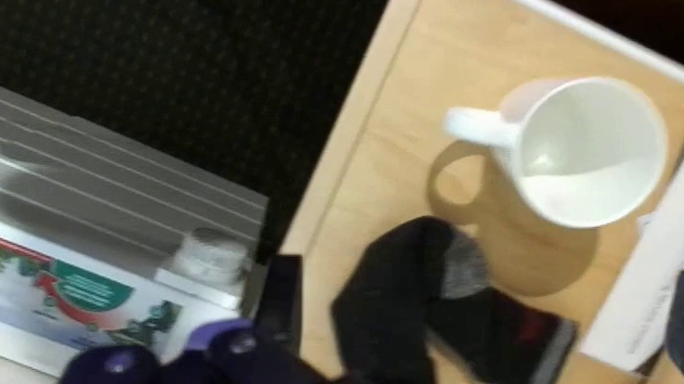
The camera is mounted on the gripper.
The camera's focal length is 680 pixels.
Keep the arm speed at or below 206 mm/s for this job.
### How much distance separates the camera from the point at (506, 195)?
502 mm

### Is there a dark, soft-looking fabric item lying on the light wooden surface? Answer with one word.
Yes

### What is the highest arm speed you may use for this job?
The highest arm speed for this job is 206 mm/s.

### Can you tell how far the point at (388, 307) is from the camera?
491 mm

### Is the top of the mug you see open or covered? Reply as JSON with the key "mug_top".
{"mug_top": "open"}

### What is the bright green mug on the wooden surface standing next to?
The mug is white, not green, and it is next to a dark piece of fabric.

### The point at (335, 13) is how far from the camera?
1173 mm

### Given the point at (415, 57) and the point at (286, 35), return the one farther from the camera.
the point at (286, 35)

